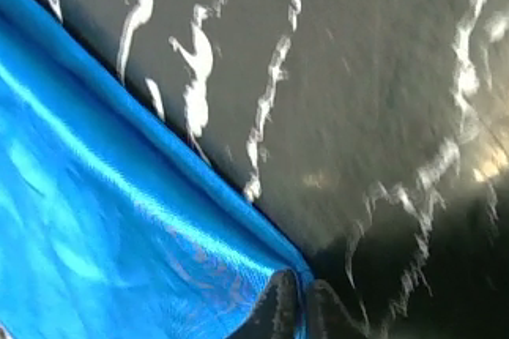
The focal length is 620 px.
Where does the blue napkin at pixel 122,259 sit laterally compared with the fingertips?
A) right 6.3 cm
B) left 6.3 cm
B
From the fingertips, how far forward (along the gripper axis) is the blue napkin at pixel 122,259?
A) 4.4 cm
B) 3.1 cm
A
